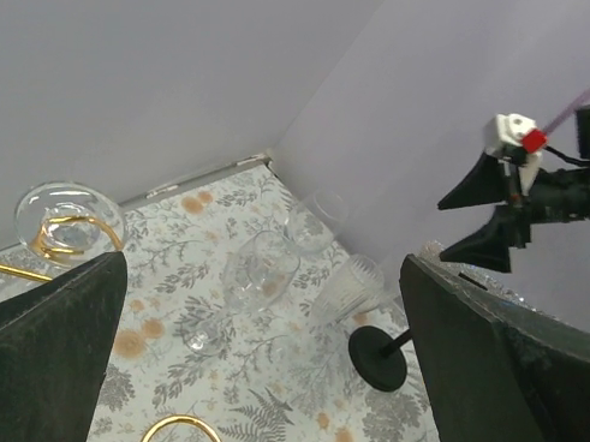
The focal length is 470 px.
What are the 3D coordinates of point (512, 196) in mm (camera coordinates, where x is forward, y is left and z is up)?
(493, -222, 25)

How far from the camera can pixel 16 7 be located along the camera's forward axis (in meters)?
0.360

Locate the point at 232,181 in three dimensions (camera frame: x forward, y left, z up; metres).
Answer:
(0.916, 0.122, 0.076)

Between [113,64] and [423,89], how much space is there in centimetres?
57.2

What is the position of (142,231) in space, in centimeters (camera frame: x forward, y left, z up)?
(71.1, 23.4, -1.6)

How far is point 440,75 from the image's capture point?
2.754ft

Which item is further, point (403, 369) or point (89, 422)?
point (403, 369)

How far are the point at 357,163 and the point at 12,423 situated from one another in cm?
92.3

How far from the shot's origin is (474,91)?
81.7 cm

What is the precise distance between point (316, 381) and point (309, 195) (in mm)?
454

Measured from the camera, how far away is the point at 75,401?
110 mm

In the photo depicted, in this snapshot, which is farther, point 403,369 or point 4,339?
point 403,369

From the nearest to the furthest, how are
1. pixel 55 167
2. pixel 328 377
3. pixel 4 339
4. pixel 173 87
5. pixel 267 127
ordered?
pixel 4 339 < pixel 55 167 < pixel 173 87 < pixel 328 377 < pixel 267 127

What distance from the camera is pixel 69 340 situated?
105mm

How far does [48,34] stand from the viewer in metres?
0.401

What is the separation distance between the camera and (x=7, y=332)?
81 millimetres

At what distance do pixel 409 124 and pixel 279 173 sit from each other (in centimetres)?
32.3

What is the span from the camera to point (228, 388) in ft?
2.040

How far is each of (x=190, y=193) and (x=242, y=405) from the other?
0.375m

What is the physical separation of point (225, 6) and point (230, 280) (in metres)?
0.397

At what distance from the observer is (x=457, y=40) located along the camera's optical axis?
0.808m

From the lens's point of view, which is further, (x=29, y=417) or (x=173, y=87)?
(x=173, y=87)

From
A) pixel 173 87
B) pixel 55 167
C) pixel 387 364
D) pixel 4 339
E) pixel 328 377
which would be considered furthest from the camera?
pixel 387 364
